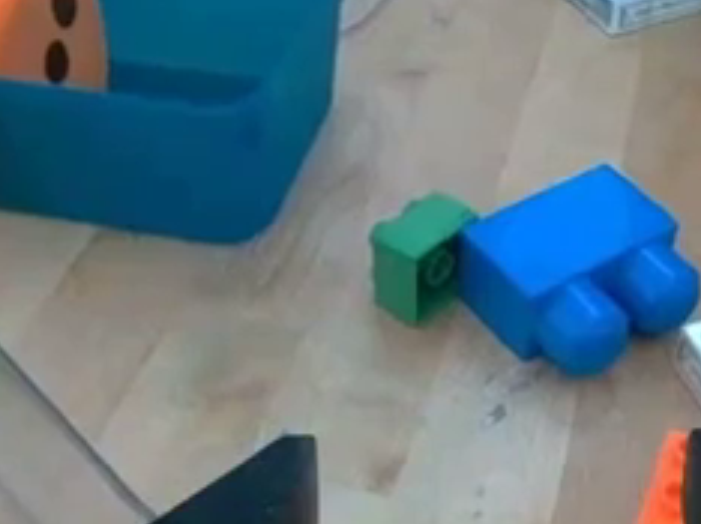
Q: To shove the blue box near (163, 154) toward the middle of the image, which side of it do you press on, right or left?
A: left
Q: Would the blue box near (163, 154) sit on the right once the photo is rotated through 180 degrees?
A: yes
